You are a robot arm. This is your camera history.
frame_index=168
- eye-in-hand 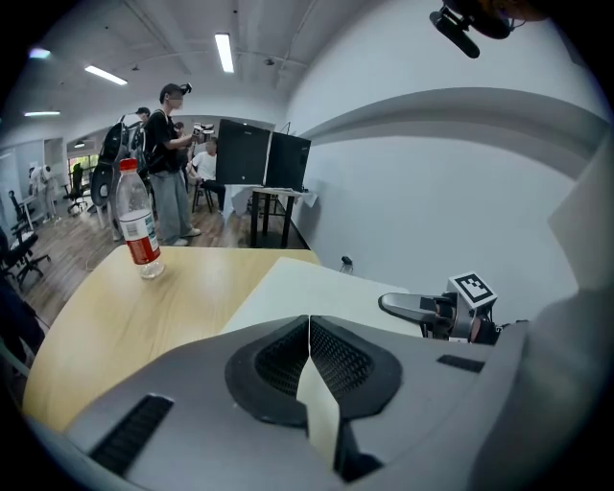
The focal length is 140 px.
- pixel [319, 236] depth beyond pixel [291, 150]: 43.7 cm.
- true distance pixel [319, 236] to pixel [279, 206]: 183.9 cm.
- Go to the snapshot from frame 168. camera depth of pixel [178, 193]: 110.3 cm.
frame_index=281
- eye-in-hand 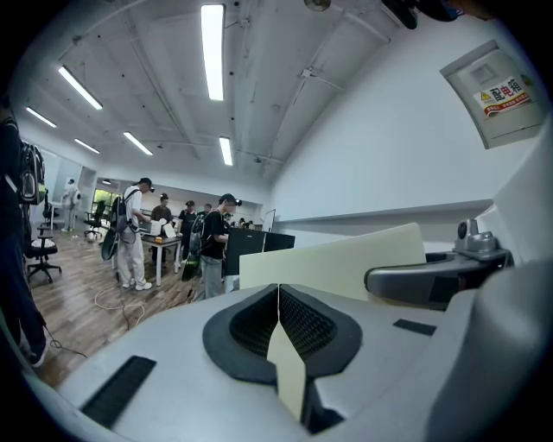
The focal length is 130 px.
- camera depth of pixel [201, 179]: 399.7 cm.
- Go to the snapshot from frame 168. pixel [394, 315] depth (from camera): 16.7 cm.
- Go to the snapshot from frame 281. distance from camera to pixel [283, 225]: 291.0 cm.
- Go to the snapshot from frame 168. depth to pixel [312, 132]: 158.8 cm.
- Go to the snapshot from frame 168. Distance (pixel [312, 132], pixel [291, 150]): 80.8 cm.
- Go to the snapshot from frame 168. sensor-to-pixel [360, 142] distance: 95.8 cm.
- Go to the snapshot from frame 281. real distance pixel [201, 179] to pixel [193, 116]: 221.8 cm.
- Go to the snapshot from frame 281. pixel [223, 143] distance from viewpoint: 230.6 cm.
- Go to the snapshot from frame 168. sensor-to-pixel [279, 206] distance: 306.0 cm.
